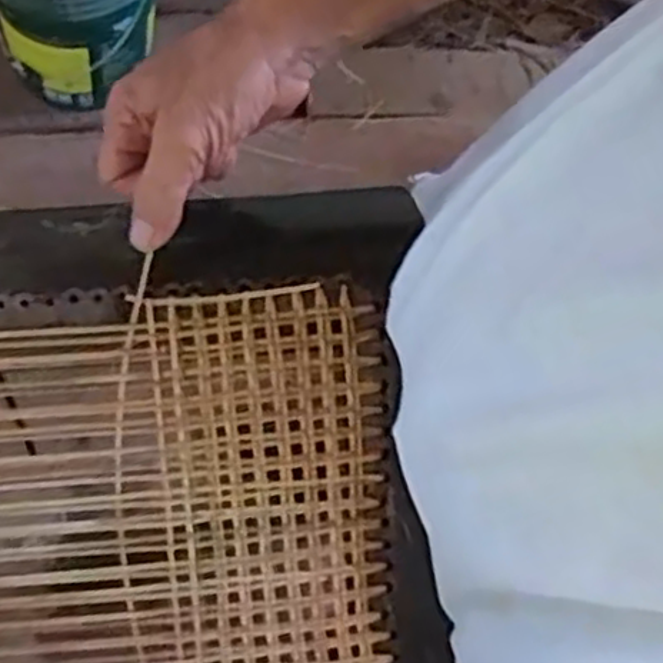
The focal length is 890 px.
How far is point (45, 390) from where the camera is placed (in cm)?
43.7

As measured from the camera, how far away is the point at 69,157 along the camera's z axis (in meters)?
1.449

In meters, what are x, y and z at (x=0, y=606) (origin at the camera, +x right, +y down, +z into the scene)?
(-0.170, 0.140, 0.448)

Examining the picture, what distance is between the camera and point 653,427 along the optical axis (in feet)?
0.869

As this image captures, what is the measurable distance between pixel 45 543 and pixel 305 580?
13.7 cm

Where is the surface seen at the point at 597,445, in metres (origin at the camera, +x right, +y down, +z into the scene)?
(0.077, 0.033, 0.286)

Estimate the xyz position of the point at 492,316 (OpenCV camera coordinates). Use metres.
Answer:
(0.056, -0.007, 0.333)

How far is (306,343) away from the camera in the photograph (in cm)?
46.0

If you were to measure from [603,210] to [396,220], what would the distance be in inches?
8.81

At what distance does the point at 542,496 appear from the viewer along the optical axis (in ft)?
1.037

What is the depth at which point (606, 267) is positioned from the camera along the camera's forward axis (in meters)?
0.276

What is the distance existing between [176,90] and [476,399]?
196 mm

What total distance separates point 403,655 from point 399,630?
0.042 ft

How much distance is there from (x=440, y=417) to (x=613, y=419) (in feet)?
0.320

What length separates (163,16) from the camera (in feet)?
5.107

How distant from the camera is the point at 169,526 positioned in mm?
462

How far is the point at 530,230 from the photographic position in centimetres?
31.6

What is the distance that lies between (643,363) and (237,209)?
27.8cm
